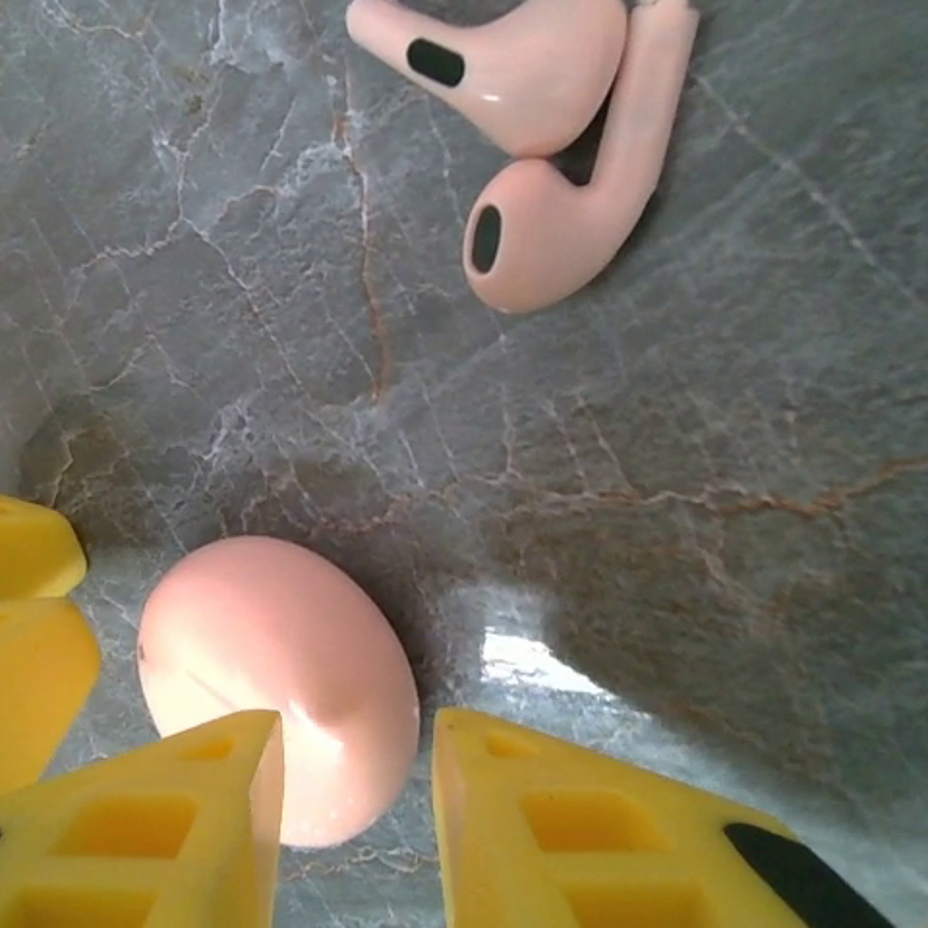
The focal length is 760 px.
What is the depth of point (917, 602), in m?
0.075
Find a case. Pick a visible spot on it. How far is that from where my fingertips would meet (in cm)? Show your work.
Where the fingertips would meet: pixel (358, 741), depth ≈ 9.3 cm
Case: pixel (281, 658), depth ≈ 10.2 cm
Ahead = object depth − fingertip depth = 10.2 − 9.3 = 0.9 cm
Right of the fingertips ≈ -1.0 cm
Down from the fingertips ≈ -0.8 cm
Distance = √(ahead² + right² + down²) = √(0.9² + (-1.0)² + (-0.8)²) = 1.6 cm
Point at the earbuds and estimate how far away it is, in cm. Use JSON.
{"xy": [551, 145], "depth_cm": 7.4}
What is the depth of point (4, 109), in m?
0.134
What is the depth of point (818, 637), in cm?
8.1
